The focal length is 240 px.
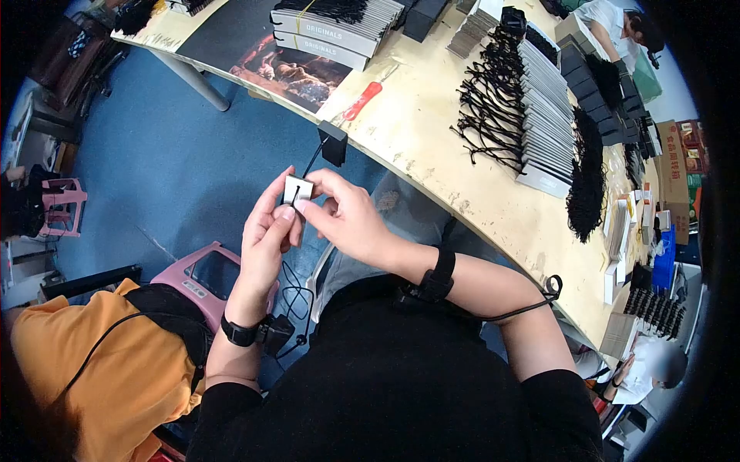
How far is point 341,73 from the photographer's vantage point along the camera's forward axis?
0.247 metres

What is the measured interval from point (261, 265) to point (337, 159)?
199 millimetres

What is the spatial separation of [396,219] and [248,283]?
10.48 inches

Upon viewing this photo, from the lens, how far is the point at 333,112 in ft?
0.816

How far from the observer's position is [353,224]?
243 millimetres

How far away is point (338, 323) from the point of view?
38.2cm

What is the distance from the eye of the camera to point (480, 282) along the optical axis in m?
0.231

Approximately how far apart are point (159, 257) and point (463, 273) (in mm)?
1331

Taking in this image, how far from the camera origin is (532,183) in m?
0.268

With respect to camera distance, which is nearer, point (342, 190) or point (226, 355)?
point (342, 190)

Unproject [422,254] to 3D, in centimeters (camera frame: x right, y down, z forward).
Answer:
(7.4, 2.7, 25.3)

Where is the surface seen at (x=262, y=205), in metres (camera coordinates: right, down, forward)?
(-0.102, -0.027, 0.248)

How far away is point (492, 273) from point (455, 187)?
0.111 meters

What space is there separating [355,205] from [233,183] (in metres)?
0.896

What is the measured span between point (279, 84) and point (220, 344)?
36.1cm

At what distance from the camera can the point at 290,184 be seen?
257mm

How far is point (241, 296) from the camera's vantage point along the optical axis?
248 millimetres

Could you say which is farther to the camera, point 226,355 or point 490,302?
point 226,355

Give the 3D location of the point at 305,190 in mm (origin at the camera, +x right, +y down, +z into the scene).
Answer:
(-55, -45, 259)

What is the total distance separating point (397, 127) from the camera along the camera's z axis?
256mm
